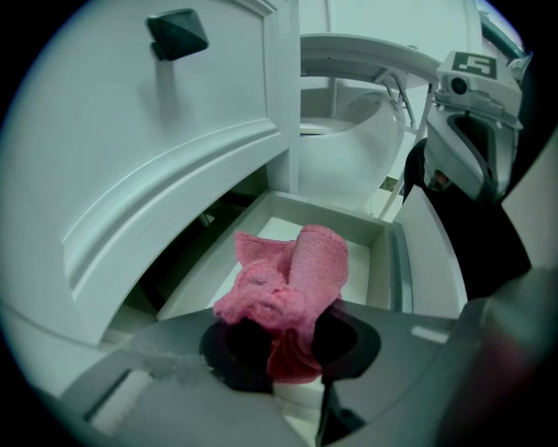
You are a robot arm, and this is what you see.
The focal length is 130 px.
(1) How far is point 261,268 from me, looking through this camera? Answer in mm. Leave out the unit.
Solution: 77
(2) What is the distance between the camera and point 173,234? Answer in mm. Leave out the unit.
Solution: 73
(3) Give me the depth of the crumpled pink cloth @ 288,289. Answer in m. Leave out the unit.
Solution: 0.066
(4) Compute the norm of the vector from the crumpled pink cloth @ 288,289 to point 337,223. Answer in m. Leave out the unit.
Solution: 0.181
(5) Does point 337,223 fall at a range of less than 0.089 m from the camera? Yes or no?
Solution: no
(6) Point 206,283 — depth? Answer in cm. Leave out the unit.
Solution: 15.1
